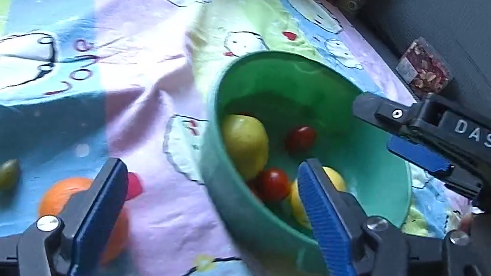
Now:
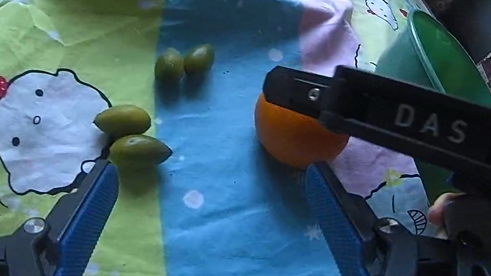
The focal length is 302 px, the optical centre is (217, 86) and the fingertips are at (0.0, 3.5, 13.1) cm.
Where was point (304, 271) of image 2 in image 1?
out of view
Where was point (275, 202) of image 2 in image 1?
out of view
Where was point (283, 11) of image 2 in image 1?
[83, 106]
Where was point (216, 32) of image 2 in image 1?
[26, 142]
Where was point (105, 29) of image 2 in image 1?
out of view
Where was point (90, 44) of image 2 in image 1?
out of view
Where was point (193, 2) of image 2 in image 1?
out of view
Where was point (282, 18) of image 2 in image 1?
[84, 113]
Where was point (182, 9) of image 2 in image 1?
out of view
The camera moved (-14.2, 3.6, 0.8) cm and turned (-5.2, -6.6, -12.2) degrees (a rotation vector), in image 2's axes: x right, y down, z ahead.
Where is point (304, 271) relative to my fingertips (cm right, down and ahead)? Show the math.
In image 1: out of view, so can't triangulate
Depth by eye ≈ 14.9 cm
Right of the camera ≈ 5.2 cm
Down from the camera ≈ 10.9 cm
Offset = (right, down, depth) − fingertips = (5.2, 10.9, 14.9) − (0.0, 3.5, 13.1) = (5.2, 7.4, 1.8) cm
Between the fingers? no
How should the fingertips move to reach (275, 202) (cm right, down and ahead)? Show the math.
In image 1: out of view, so can't triangulate
Depth by eye ≈ 17.1 cm
Right of the camera ≈ 3.6 cm
Down from the camera ≈ 7.0 cm
Offset = (right, down, depth) − fingertips = (3.6, 7.0, 17.1) − (0.0, 3.5, 13.1) = (3.6, 3.5, 4.0) cm
Between the fingers? no
